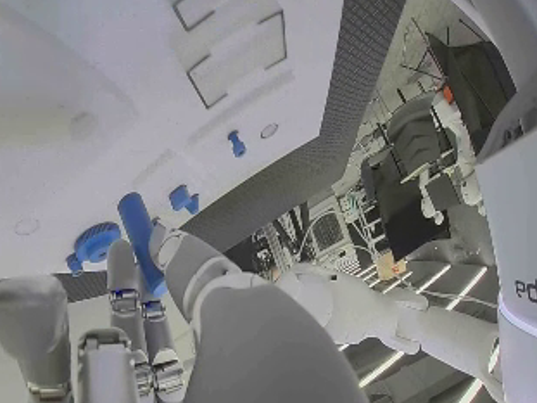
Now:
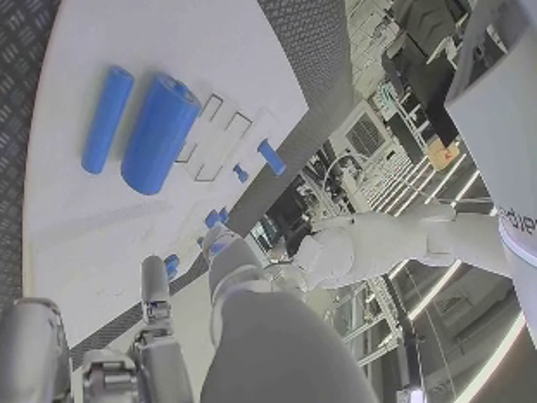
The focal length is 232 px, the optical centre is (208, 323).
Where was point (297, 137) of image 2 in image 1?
[289, 170]
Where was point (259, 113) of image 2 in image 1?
[288, 103]
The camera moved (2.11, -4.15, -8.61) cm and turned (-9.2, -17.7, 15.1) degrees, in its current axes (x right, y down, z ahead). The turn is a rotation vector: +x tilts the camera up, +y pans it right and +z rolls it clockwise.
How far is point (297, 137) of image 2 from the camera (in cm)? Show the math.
Same point in image 1: (289, 170)
Lens distortion: too large to triangulate
Depth ≈ 38.1 cm
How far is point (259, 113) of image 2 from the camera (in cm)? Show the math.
Same point in image 1: (288, 103)
Lens distortion: too large to triangulate
Depth ≈ 22.1 cm
